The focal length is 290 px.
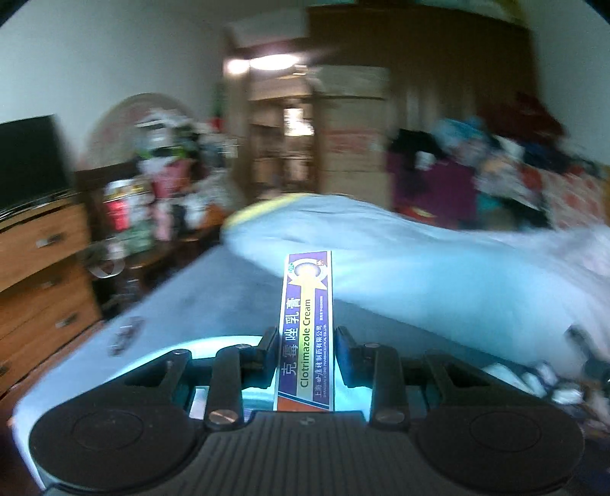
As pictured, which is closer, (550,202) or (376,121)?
(550,202)

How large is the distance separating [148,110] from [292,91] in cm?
161.1

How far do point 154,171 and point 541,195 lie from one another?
2.172m

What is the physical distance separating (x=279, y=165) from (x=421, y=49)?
84.86 inches

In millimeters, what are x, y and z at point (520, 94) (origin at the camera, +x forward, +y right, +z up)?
(1236, 1390, 1129)

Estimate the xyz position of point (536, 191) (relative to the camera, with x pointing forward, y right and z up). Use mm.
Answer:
(1113, 1190, 387)

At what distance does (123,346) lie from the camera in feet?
1.581

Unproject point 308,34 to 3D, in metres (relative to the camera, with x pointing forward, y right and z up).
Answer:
(1.682, -0.013, 1.791)

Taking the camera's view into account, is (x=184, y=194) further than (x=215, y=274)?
Yes

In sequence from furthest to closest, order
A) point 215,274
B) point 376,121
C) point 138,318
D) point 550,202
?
point 376,121, point 550,202, point 215,274, point 138,318

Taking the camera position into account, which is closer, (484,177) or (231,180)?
(484,177)

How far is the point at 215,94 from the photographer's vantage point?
224.9 cm

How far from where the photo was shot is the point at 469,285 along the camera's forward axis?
51.4 centimetres

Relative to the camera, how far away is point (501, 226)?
143.5cm

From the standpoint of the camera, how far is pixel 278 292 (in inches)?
27.87

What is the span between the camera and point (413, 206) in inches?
61.16

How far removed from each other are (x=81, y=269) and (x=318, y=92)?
1.644 meters

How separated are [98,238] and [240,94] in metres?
1.826

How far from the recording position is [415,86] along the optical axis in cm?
164.3

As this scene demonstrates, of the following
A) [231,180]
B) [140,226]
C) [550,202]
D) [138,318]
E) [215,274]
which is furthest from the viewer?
[231,180]

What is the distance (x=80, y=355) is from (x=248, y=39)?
2.966 meters

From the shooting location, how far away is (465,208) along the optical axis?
149.1 centimetres

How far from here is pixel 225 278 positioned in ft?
2.566
